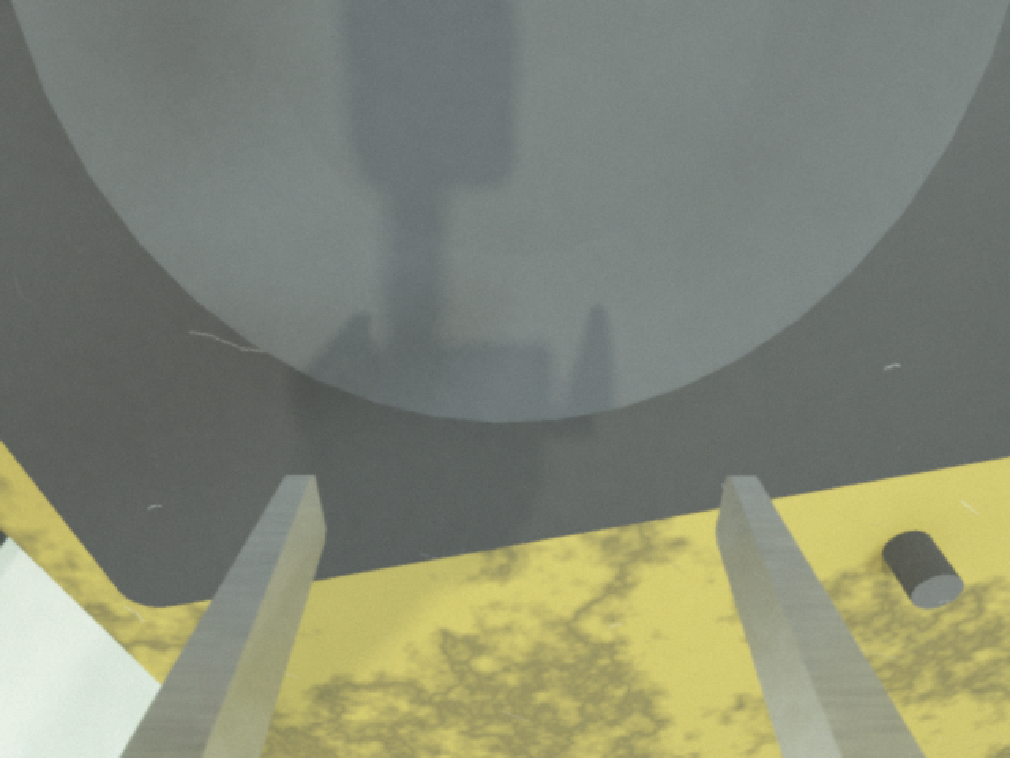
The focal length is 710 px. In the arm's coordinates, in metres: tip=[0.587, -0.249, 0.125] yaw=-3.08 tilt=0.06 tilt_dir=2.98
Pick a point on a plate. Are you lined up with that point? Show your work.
Plate: pixel (508, 174)
Where the gripper would land: (494, 220)
Offset right in the image ≈ 0.004 m
Offset up in the image ≈ 0.014 m
Image right, in the arm's axes = (cos(yaw), sin(yaw)) = (cos(-3.08), sin(-3.08)) = (-0.998, -0.062)
Image up, in the arm's axes = (-sin(yaw), cos(yaw)) = (0.062, -0.998)
Move = offset right · image right + offset up · image up = 0.004 · (-0.998, -0.062) + 0.014 · (0.062, -0.998) = (-0.003, -0.014) m
Target = tip + move = (0.587, -0.249) + (-0.003, -0.014) = (0.584, -0.263) m
Distance to move = √((-0.003)² + (-0.014)²) = 0.014 m
Lined up (within 0.02 m)? 0.014 < 0.02, so yes
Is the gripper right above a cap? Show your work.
Cap: pixel (922, 570)
Where the gripper would land: (494, 220)
Offset right in the image ≈ 0.167 m
Offset up in the image ≈ -0.145 m
Image right, in the arm's axes = (cos(yaw), sin(yaw)) = (cos(-3.08), sin(-3.08)) = (-0.998, -0.062)
Image up, in the arm's axes = (-sin(yaw), cos(yaw)) = (0.062, -0.998)
Move = offset right · image right + offset up · image up = 0.167 · (-0.998, -0.062) + (-0.145) · (0.062, -0.998) = (-0.176, 0.134) m
Target = tip + move = (0.587, -0.249) + (-0.176, 0.134) = (0.411, -0.115) m
Distance to move = √((-0.176)² + 0.134²) = 0.221 m
Lined up (within 0.02 m)? 0.221 ≥ 0.02, so no
